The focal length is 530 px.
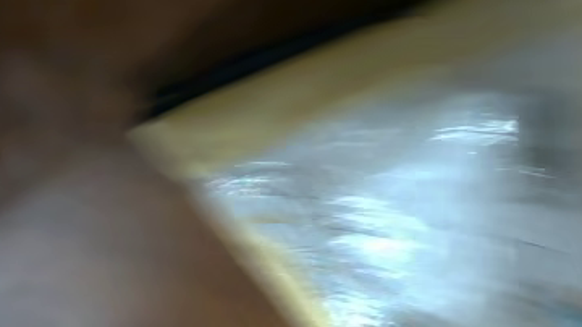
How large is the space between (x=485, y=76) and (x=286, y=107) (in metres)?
0.055

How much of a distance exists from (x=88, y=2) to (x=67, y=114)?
0.041 m

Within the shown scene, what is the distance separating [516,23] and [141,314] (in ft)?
0.611

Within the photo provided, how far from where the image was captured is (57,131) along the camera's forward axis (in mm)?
182

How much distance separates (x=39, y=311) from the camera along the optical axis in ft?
0.800

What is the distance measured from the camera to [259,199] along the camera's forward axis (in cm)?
17.3

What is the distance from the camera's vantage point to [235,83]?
15.5cm

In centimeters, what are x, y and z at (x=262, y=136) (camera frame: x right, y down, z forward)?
(-0.8, -0.8, 16.0)

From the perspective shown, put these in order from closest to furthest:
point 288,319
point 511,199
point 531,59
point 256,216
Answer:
1. point 531,59
2. point 511,199
3. point 256,216
4. point 288,319

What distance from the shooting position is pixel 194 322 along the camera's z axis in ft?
0.734

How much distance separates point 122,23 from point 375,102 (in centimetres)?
7.5

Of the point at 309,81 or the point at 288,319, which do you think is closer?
the point at 309,81

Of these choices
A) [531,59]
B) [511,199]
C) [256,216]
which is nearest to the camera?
[531,59]

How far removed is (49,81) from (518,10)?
0.139m

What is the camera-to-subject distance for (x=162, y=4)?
0.149 metres

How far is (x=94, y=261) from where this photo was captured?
21.6 cm

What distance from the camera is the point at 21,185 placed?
0.200m

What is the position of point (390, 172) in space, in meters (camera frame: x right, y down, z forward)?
(0.030, 0.003, 0.158)

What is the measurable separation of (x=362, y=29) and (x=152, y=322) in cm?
16.1

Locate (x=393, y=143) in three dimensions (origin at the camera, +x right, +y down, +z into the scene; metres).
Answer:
(0.030, -0.006, 0.153)

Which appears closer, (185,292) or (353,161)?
(353,161)

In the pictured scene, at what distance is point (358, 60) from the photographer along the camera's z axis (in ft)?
0.465

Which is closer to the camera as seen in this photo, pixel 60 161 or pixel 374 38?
pixel 374 38
